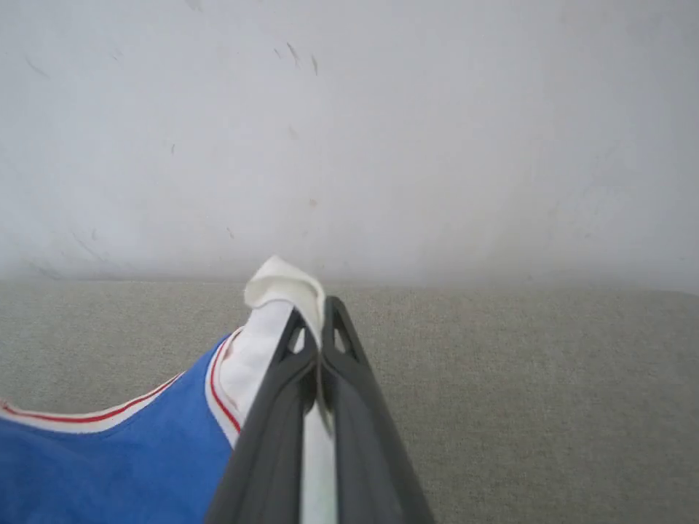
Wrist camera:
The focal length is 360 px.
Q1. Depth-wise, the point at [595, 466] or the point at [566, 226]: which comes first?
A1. point at [595, 466]

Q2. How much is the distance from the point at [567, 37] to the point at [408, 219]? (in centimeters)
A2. 21.0

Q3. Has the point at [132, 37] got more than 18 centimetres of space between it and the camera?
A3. Yep.

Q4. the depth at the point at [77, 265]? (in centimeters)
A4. 57.0

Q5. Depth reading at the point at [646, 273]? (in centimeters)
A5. 44.4

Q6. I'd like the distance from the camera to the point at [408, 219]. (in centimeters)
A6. 43.4

